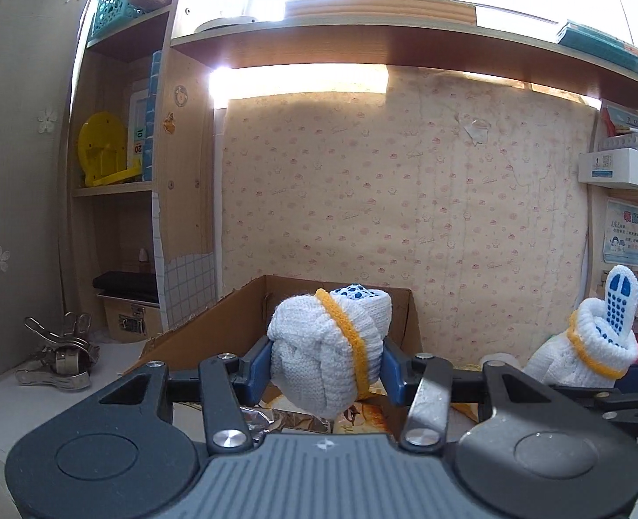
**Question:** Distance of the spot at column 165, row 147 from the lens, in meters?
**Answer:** 0.358 meters, roughly.

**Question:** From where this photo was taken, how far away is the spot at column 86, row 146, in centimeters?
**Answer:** It's 37.6 centimeters away.

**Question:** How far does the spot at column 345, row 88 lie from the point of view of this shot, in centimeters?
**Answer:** The camera is 40.9 centimeters from the spot at column 345, row 88.

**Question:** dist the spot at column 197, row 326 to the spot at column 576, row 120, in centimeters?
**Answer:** Approximately 56.4 centimeters.

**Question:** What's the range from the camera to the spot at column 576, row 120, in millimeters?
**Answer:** Roughly 334 millimeters.

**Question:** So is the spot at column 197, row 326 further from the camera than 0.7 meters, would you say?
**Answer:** No.

